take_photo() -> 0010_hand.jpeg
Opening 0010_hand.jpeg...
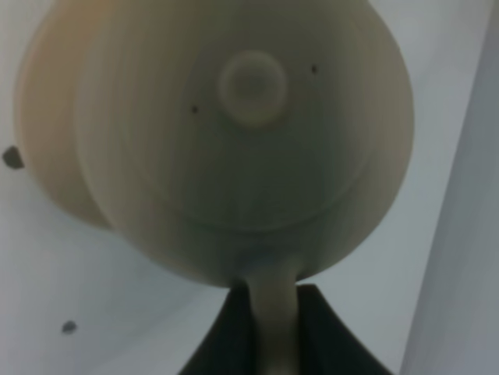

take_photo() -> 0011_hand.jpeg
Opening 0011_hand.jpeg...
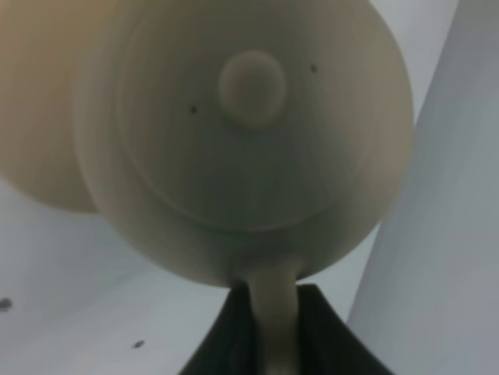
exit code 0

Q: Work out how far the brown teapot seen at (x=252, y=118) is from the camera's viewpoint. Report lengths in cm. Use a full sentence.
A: The camera depth at the brown teapot seen at (x=252, y=118) is 14.3cm.
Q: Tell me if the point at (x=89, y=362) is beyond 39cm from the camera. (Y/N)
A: N
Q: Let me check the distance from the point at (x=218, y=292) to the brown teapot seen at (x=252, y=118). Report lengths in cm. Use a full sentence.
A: The point at (x=218, y=292) and the brown teapot seen at (x=252, y=118) are 18.1cm apart.
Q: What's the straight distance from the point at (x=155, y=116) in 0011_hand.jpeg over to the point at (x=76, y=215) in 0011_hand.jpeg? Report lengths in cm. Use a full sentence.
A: Going straight from the point at (x=155, y=116) in 0011_hand.jpeg to the point at (x=76, y=215) in 0011_hand.jpeg covers 8.8cm.
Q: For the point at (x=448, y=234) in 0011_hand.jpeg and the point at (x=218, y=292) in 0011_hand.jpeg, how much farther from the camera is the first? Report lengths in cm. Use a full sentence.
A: The camera's distance to the point at (x=448, y=234) in 0011_hand.jpeg is greater than its distance to the point at (x=218, y=292) in 0011_hand.jpeg by 9.3cm.
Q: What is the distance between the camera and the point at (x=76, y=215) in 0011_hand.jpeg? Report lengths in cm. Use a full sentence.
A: The point at (x=76, y=215) in 0011_hand.jpeg has a depth from the camera of 20.7cm.
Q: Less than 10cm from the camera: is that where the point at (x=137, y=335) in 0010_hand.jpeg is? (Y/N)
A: N
